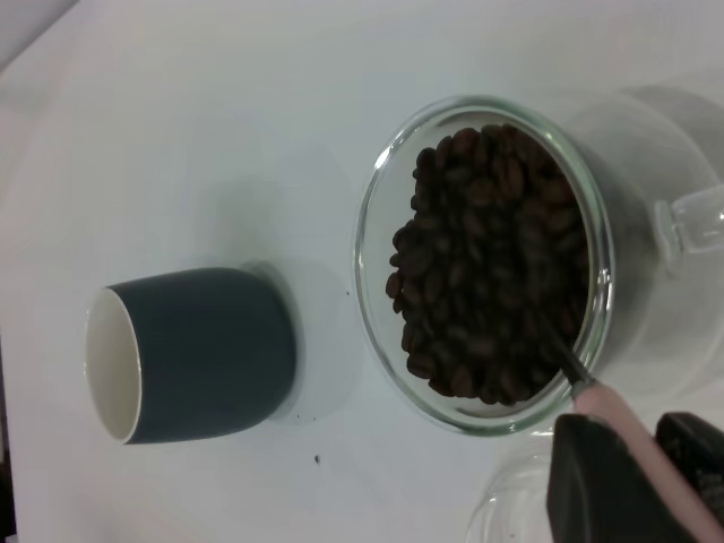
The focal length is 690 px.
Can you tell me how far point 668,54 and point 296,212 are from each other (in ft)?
0.670

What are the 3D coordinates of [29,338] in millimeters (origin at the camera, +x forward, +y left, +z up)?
(782, 367, -69)

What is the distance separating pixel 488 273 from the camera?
0.631 ft

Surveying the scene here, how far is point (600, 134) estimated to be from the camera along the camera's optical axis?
0.233 metres

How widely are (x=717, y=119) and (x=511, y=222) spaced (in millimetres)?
74

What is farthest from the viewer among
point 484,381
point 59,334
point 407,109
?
point 59,334

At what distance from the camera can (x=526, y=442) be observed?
26.7cm

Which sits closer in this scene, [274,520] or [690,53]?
[690,53]

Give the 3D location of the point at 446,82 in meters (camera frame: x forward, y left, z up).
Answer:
(0.283, -0.037, 0.080)

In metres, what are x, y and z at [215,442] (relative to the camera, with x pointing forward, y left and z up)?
(0.462, 0.094, -0.111)

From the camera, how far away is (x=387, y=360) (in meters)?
0.215

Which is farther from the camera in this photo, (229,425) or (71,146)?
(71,146)

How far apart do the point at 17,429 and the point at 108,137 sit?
476 mm

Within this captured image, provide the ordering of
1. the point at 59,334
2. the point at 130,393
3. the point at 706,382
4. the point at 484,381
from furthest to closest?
the point at 59,334 → the point at 130,393 → the point at 706,382 → the point at 484,381

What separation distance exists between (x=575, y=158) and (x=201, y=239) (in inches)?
12.79

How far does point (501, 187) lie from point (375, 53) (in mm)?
149

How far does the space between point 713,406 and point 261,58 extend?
0.285 m

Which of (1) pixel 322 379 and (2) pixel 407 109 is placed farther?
(1) pixel 322 379

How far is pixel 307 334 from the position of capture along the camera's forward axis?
1.219 feet

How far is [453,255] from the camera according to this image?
7.88 inches

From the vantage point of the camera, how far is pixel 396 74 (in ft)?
0.997

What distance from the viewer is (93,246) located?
1.985ft

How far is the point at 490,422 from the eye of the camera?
0.606ft
